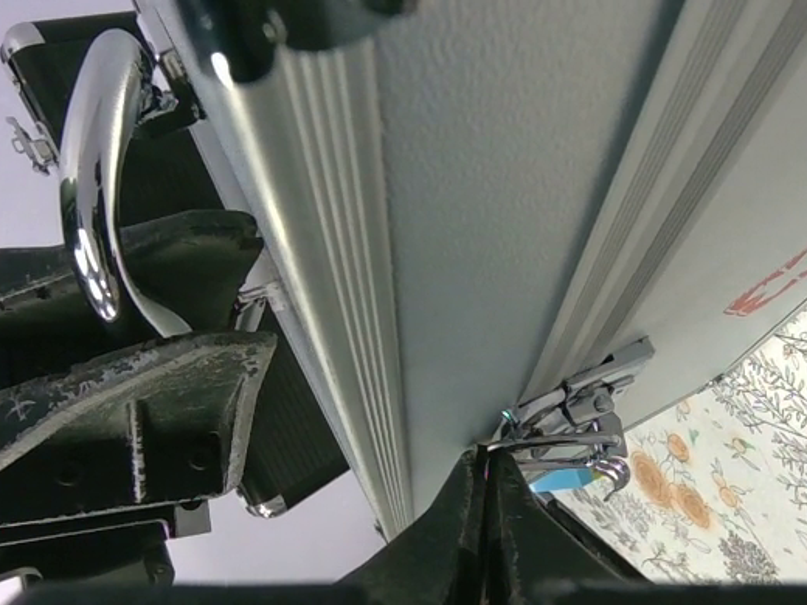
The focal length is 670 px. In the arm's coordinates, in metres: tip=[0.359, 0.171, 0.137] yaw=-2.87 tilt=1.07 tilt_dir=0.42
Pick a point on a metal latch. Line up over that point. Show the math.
Metal latch: pixel (561, 430)
Going straight down, the gripper lands at: (560, 425)
Offset right in the picture ≈ 0.000 m
Offset up in the picture ≈ -0.004 m
Picture right, in the arm's axes = (cos(yaw), sin(yaw)) = (cos(-2.87), sin(-2.87)) = (-0.963, -0.268)
Picture up, in the arm's axes = (-sin(yaw), cos(yaw)) = (0.268, -0.963)
Move = offset right × picture right + offset up × picture up = 0.000 × (-0.963, -0.268) + (-0.004) × (0.268, -0.963) = (-0.001, 0.004) m
New position = tip + move = (0.359, 0.171) + (-0.001, 0.004) = (0.358, 0.175) m
Length of the move = √((-0.001)² + 0.004²) = 0.004 m
Lined up before the move (within 0.02 m)? 0.004 < 0.02, so yes
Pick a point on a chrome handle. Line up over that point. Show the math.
Chrome handle: pixel (114, 86)
Going straight down, the gripper lands at: (560, 425)
Offset right in the picture ≈ -0.059 m
Offset up in the picture ≈ 0.070 m
Picture right, in the arm's axes = (cos(yaw), sin(yaw)) = (cos(-2.87), sin(-2.87)) = (-0.963, -0.268)
Picture up, in the arm's axes = (-sin(yaw), cos(yaw)) = (0.268, -0.963)
Move = offset right × picture right + offset up × picture up = -0.059 × (-0.963, -0.268) + 0.070 × (0.268, -0.963) = (0.076, -0.052) m
New position = tip + move = (0.359, 0.171) + (0.076, -0.052) = (0.435, 0.119) m
Length of the move = √(0.076² + (-0.052)²) = 0.092 m
Lined up before the move (within 0.02 m)? 0.092 ≥ 0.02, so no
